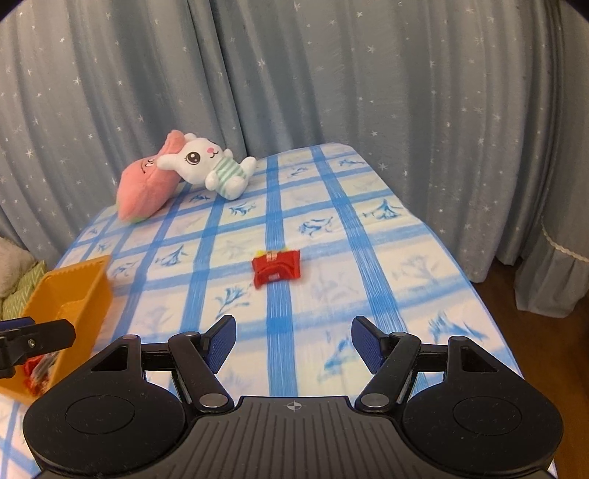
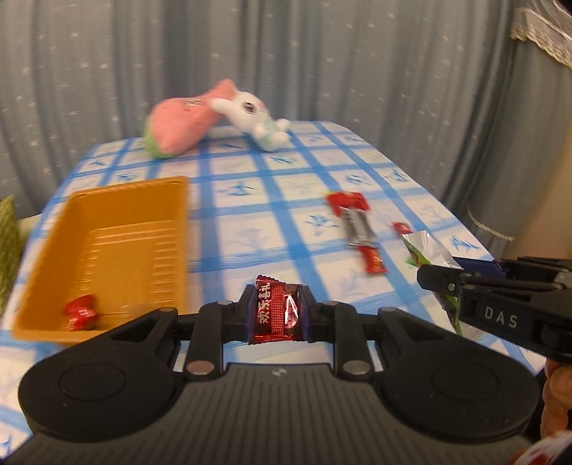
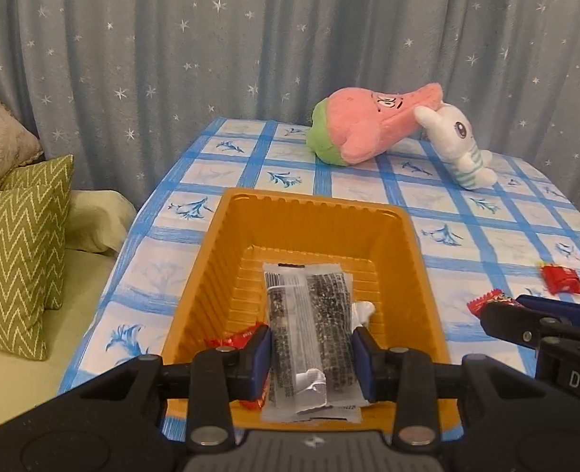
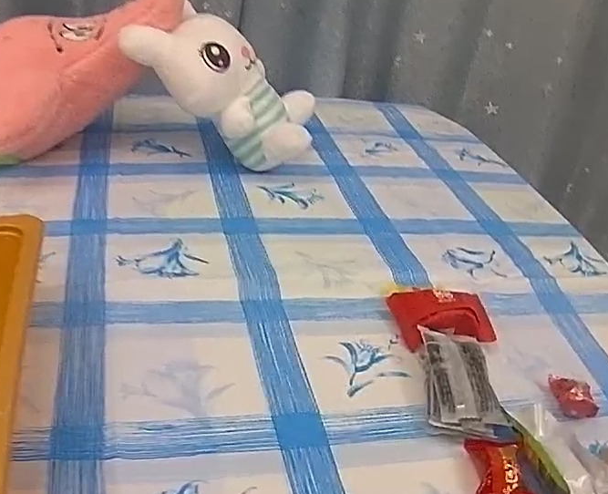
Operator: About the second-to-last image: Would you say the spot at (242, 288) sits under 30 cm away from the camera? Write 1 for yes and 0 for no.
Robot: 0
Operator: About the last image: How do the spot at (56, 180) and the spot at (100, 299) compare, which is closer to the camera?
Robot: spot at (100, 299)
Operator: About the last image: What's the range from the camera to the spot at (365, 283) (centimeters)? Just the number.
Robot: 49.2
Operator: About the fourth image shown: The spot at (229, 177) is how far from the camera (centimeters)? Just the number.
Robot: 61.9
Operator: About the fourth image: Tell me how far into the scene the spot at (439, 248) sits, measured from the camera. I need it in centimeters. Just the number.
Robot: 55.1
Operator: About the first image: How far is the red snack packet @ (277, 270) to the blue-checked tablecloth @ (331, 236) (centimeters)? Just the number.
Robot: 10.4
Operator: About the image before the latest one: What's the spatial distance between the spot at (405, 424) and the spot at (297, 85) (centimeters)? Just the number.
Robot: 79.9
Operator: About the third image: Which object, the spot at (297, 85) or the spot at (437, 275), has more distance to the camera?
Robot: spot at (297, 85)
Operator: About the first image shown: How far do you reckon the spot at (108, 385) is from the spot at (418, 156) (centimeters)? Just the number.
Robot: 96.0
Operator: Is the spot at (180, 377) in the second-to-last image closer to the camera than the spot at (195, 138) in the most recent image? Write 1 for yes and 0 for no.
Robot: 1
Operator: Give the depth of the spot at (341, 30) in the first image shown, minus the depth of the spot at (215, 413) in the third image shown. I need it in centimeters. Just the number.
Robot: 48.0
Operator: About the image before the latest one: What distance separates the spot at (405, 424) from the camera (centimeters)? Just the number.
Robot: 6.1
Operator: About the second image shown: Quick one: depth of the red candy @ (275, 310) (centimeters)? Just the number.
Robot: 13.1
